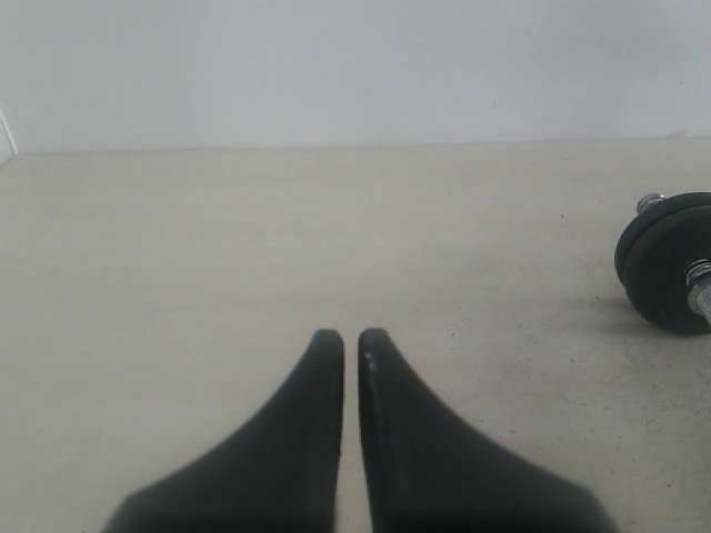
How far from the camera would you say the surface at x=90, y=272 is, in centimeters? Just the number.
39.8
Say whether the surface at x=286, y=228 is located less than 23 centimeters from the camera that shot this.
no
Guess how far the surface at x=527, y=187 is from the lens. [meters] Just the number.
0.487
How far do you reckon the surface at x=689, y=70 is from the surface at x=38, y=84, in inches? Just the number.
24.7
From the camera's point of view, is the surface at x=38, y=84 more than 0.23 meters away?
yes
